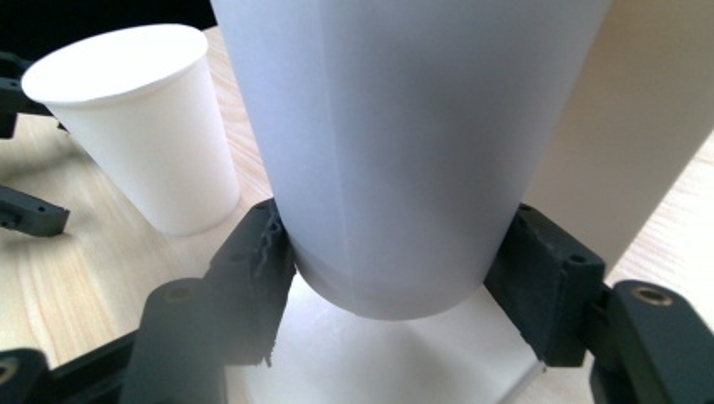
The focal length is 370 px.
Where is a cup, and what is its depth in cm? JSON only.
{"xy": [122, 85], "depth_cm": 14.3}
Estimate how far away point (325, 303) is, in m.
0.158
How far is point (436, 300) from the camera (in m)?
0.079
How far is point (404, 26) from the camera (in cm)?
3.9
